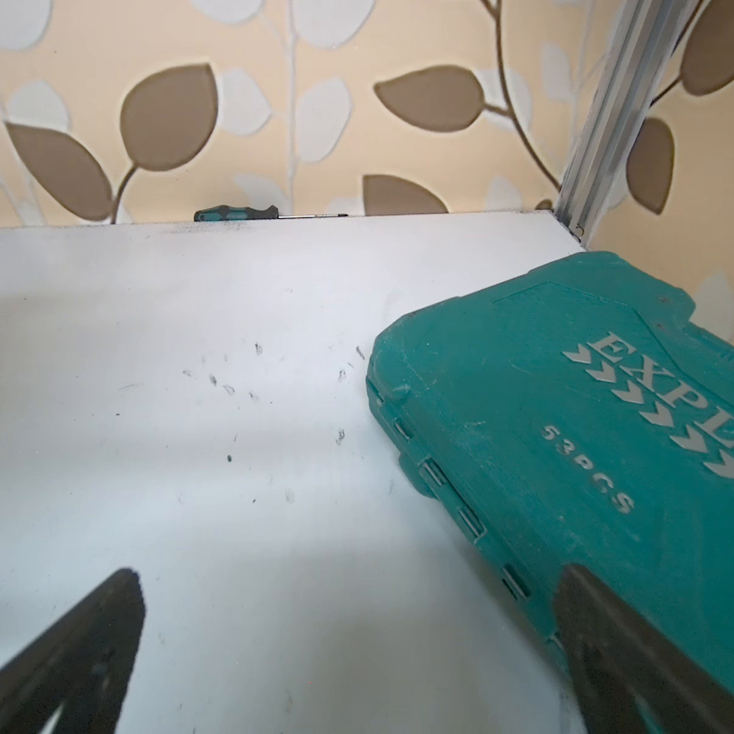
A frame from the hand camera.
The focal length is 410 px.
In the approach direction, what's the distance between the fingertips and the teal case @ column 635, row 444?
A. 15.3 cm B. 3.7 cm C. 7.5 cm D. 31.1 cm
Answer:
C
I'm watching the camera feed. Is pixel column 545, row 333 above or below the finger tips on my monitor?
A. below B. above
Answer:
B
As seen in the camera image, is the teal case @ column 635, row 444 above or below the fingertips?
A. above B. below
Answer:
A
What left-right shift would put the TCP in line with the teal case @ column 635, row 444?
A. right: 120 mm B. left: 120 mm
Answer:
A
